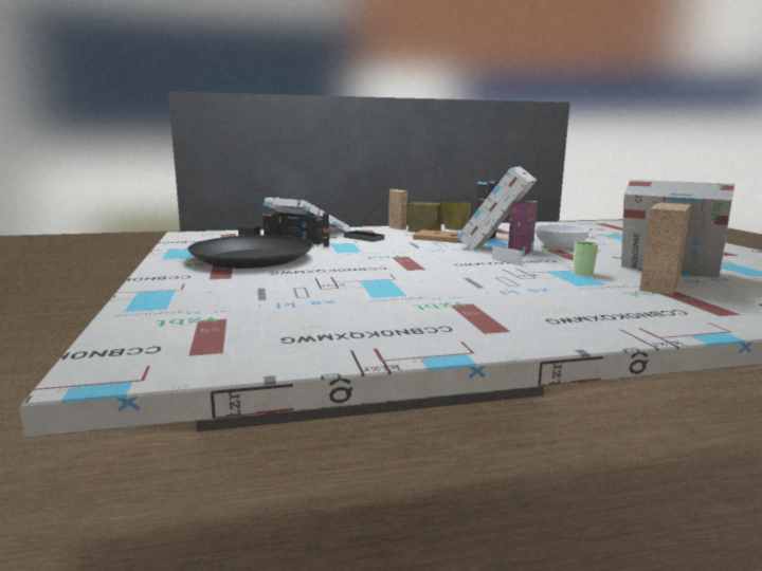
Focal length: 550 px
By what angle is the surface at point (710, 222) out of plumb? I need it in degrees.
25°
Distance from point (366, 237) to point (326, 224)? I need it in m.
0.11 meters
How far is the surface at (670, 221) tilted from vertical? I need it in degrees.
0°
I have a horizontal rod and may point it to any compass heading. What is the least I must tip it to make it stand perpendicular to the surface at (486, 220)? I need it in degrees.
0°
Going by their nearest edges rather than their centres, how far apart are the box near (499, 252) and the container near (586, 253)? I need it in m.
0.09 meters
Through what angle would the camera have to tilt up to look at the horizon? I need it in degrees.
15°
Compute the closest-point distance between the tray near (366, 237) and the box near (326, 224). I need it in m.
0.08 meters
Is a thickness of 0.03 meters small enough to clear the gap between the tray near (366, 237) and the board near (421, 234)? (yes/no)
yes
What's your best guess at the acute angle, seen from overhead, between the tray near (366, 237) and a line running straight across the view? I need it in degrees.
39°
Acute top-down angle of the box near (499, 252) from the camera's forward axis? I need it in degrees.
37°
